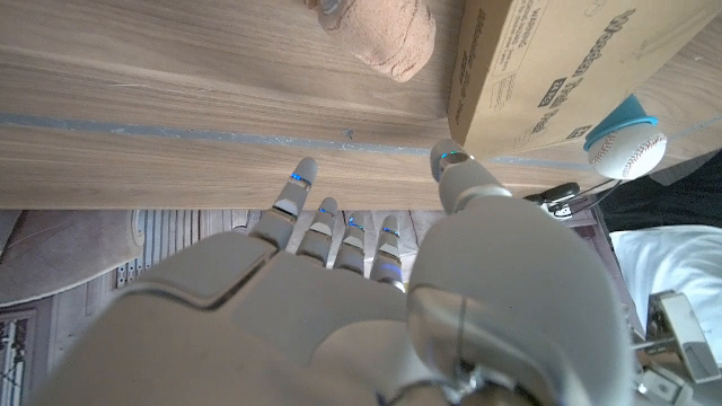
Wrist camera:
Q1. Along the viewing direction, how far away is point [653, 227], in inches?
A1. 46.5

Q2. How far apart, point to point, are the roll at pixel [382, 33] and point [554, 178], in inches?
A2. 24.7

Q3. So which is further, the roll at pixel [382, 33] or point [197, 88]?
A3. point [197, 88]

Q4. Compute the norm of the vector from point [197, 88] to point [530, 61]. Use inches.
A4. 11.2

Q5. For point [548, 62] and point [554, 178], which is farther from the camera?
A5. point [554, 178]

